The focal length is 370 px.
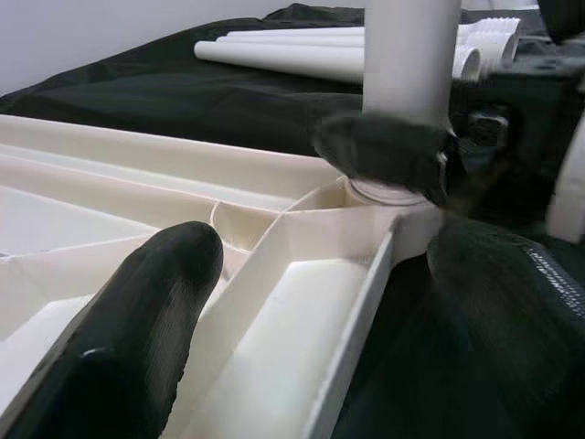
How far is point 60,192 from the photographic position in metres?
0.258

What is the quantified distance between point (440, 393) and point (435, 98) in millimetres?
118

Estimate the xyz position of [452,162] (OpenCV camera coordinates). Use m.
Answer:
(0.057, -0.019, 0.136)

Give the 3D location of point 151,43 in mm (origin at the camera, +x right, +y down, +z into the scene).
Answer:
(-223, -258, 551)

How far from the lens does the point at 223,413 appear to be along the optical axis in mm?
127

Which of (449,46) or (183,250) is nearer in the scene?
(183,250)

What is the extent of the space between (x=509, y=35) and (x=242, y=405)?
0.401 meters

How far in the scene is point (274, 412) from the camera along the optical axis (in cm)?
12.4

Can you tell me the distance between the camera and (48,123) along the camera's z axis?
31.2 cm

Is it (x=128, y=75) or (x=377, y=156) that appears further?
(x=128, y=75)

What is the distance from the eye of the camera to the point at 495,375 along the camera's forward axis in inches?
2.90

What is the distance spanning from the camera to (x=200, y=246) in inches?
3.41

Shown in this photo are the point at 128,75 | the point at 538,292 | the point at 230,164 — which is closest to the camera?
the point at 538,292

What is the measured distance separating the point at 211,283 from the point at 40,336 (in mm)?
134

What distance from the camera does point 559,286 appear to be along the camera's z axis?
63 millimetres

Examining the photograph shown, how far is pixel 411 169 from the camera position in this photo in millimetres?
139

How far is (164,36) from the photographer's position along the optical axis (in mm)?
581

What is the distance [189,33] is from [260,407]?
60.9cm

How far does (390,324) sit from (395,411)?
3.9cm

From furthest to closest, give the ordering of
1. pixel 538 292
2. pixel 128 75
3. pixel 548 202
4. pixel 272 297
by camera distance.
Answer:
1. pixel 128 75
2. pixel 272 297
3. pixel 548 202
4. pixel 538 292

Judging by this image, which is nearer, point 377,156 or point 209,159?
point 377,156

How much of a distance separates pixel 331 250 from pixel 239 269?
0.054 m

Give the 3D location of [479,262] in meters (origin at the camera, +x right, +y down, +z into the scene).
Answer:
(0.040, 0.011, 0.080)
